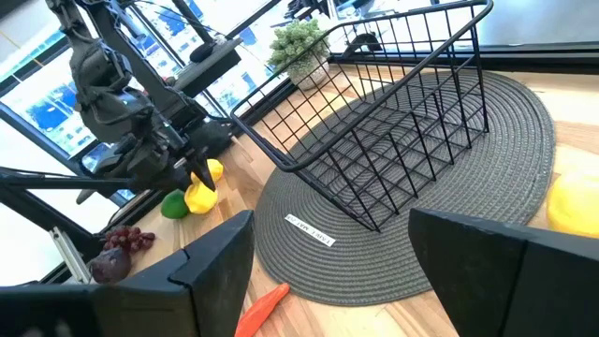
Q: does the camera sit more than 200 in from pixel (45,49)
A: No
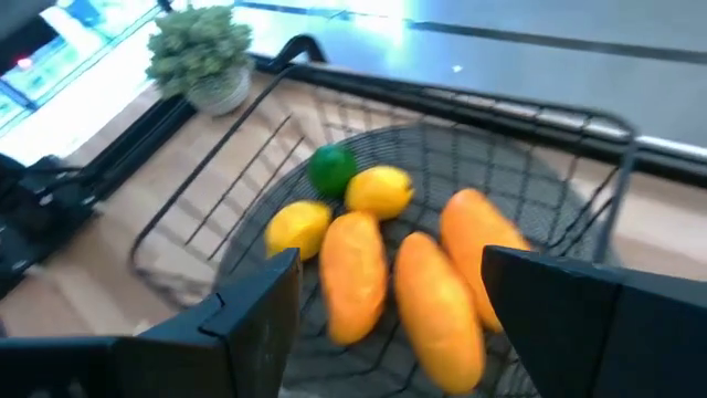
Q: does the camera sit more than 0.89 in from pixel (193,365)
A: Yes
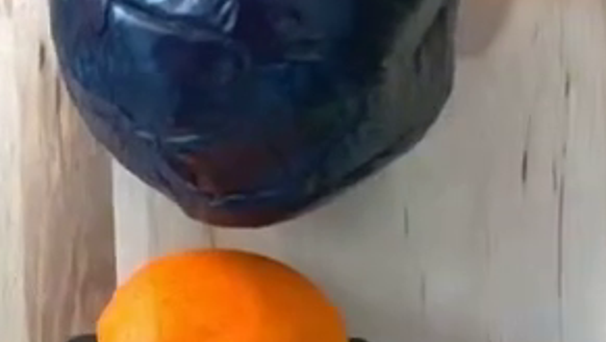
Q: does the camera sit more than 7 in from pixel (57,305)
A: No
